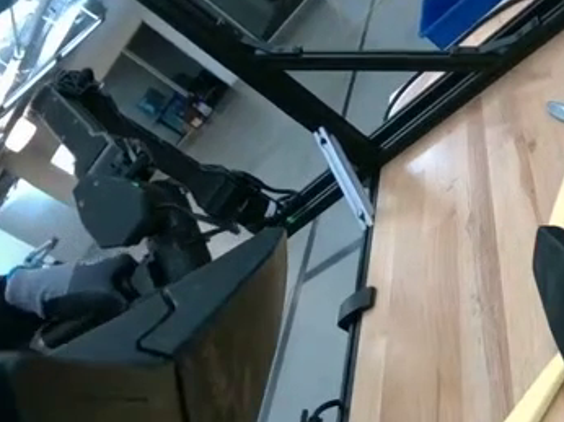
**Question:** For the yellow-handled knife at (563, 212) to switch to the other side of the gripper, must it move right or left in the camera's view?
**Answer:** left

**Question:** Gripper yanks the yellow-handled knife at (563, 212) sideways, camera view: which way does it go, right or left?
**Answer:** left

